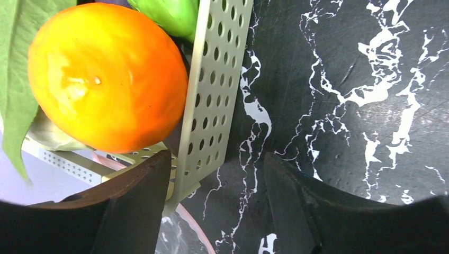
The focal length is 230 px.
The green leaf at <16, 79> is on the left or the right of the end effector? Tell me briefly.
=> Confirmed: left.
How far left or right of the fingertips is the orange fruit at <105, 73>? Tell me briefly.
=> Maybe 2.0 in left.
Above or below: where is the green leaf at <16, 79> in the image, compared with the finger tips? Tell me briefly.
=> In the image, the green leaf at <16, 79> is above the finger tips.
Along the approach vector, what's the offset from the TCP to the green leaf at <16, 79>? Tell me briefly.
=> 1.2 in or so.
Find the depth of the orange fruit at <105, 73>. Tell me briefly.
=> 4.1 in, roughly.
